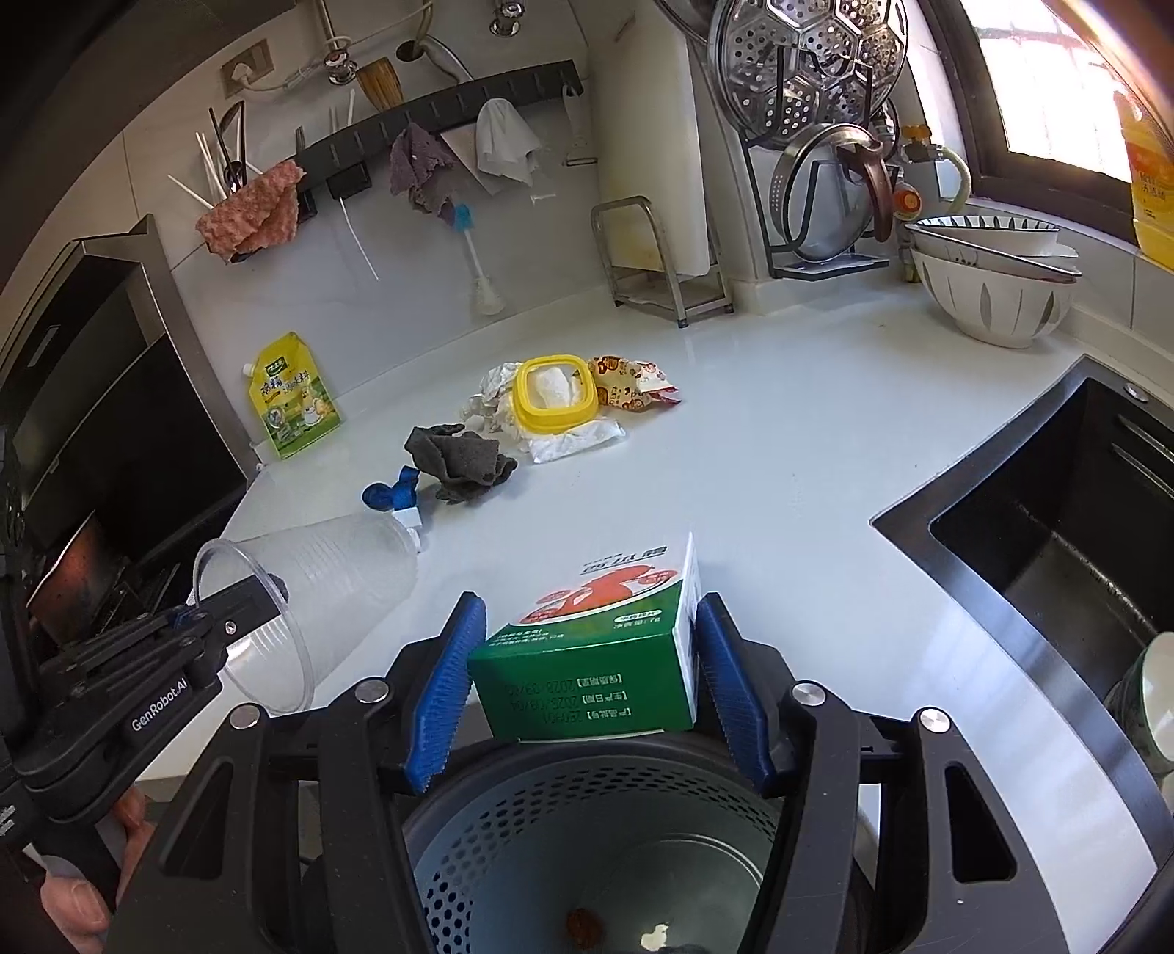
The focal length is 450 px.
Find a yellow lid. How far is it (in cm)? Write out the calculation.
Location: (540, 419)
Endpoints: (513, 401), (594, 386)
Size in pixels = √((594 - 513)² + (401 - 386)²) = 82 px
Physical size ≈ 6.8 cm
Depth = focal length × physical size / size in pixels = 450 × 6.8 / 82 = 37.3 cm
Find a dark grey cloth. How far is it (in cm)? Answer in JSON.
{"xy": [467, 465], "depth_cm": 30.7}
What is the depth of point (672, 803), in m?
0.270
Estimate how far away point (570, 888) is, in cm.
31.8
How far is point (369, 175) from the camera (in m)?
0.467
